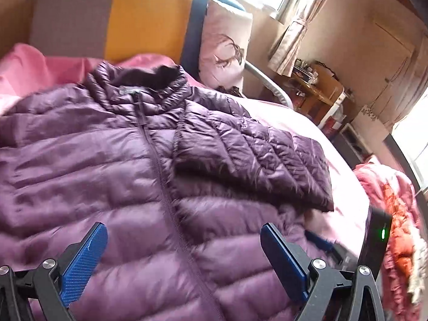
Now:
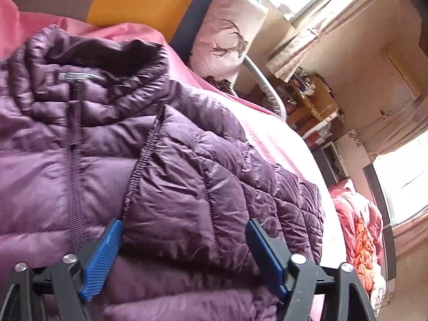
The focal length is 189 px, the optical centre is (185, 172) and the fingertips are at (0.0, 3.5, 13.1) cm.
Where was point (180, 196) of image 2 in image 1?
[204, 136]
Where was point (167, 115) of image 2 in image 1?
[188, 103]
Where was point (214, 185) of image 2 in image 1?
[223, 133]
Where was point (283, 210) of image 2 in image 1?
[278, 150]
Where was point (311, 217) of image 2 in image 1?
[306, 155]
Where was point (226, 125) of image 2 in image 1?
[232, 108]
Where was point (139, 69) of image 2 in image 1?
[169, 83]
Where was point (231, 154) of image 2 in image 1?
[232, 119]
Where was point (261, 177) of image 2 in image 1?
[256, 131]
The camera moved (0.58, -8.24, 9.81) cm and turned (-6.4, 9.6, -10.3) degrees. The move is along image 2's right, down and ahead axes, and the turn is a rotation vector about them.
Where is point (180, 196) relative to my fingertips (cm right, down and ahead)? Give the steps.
In image 1: (204, 136)
Lens distortion: small
With the camera's turn undone = (204, 136) rotated by (6.4, -9.6, 10.3) degrees = (181, 115)
Shift in y = 115 - 196 = -81 px
Pixels from centre = 115 - 172 = -57 px
Depth = (focal length * move down - pixels from centre * move ahead) / shift = (189 * (-8.24) - (-57) * 9.81) / (-81) = (-1557.36 - (-559.17)) / (-81) = -998.19 / (-81) = 12.3 cm
Right of the camera = (x - centre x) * depth / focal length = (180 - 185) * 12.3 / 189 = -0.3 cm
Down from the camera = (y - centre y) * depth / focal length = (196 - 172) * 12.3 / 189 = 1.6 cm
Offset = (right, down, depth) - fingertips = (-0.3, 1.6, 12.3) - (0.0, 3.5, 13.1) = (-0.3, -1.9, -0.8) cm
Is that point where the fingertips would close? no
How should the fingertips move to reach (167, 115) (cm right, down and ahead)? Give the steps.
In image 1: (188, 103)
Lens distortion: too large to triangulate
Depth: about 16.1 cm
Right of the camera = (x - centre x) * depth / focal length = (167 - 185) * 16.1 / 189 = -1.5 cm
Down from the camera = (y - centre y) * depth / focal length = (115 - 172) * 16.1 / 189 = -4.9 cm
Offset = (right, down, depth) - fingertips = (-1.5, -4.9, 16.1) - (0.0, 3.5, 13.1) = (-1.5, -8.4, 3.0) cm
Is that point where the fingertips would close? no
